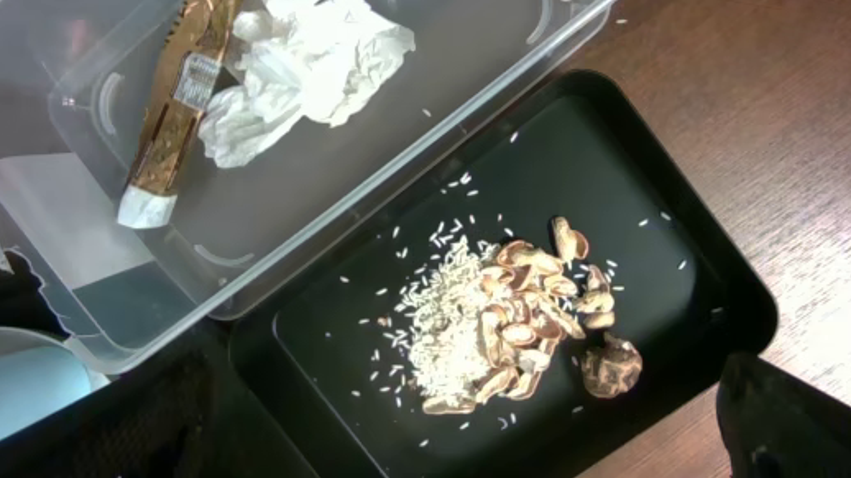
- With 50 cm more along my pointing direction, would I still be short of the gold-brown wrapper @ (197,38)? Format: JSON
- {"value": false}
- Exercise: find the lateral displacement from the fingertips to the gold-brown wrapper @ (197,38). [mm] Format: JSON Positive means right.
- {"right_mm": -152}
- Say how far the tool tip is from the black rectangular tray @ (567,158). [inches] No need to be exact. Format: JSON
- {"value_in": 9}
